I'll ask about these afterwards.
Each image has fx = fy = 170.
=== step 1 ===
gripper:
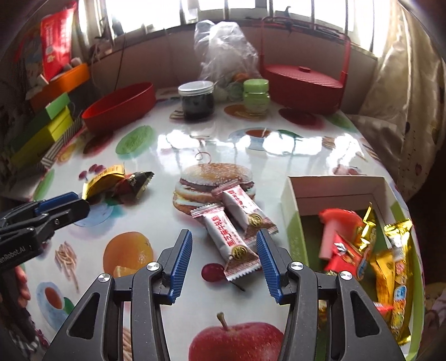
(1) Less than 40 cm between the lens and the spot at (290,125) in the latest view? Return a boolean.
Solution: true
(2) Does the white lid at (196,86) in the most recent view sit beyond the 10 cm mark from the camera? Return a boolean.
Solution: true
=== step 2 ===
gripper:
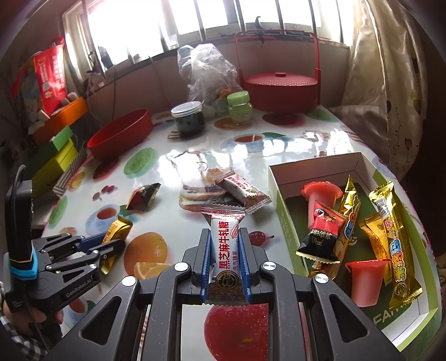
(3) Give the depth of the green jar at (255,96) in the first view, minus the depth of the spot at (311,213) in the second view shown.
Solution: 13.4 cm
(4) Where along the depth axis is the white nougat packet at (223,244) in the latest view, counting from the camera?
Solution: 10.4 cm
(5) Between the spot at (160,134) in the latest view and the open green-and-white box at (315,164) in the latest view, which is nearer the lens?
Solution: the open green-and-white box at (315,164) in the latest view
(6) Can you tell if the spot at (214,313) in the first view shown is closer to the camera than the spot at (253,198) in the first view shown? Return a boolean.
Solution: true
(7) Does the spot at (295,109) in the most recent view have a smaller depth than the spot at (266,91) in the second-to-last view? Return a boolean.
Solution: false
